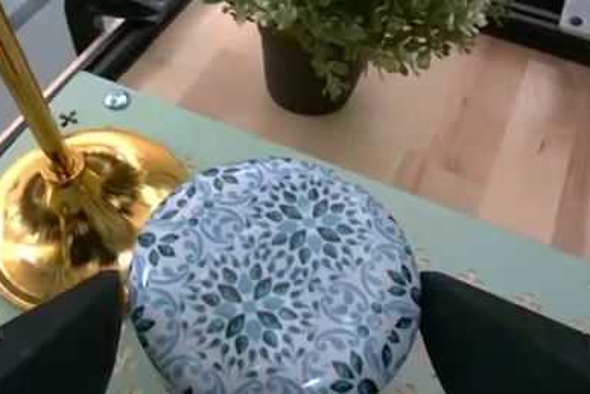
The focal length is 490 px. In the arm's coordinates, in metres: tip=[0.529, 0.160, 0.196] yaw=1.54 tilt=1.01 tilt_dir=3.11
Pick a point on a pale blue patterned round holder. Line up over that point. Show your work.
Pale blue patterned round holder: pixel (269, 300)
Spot straight below the gripper: (273, 291)
Error right in the picture ≈ -0.002 m
Error up in the picture ≈ -0.008 m
Picture right, in the arm's axes = (cos(yaw), sin(yaw)) = (cos(1.54), sin(1.54)) = (0.031, 1.000)
Picture up, in the arm's axes = (-sin(yaw), cos(yaw)) = (-1.000, 0.031)
Move = error right × picture right + error up × picture up = -0.002 × (0.031, 1.000) + (-0.008) × (-1.000, 0.031) = (0.008, -0.002) m
Goal = tip + move = (0.529, 0.160) + (0.008, -0.002) = (0.537, 0.158) m
Length of the move = √(0.008² + (-0.002)²) = 0.008 m
Lined up before moving (within 0.02 m)? 0.008 < 0.02, so yes
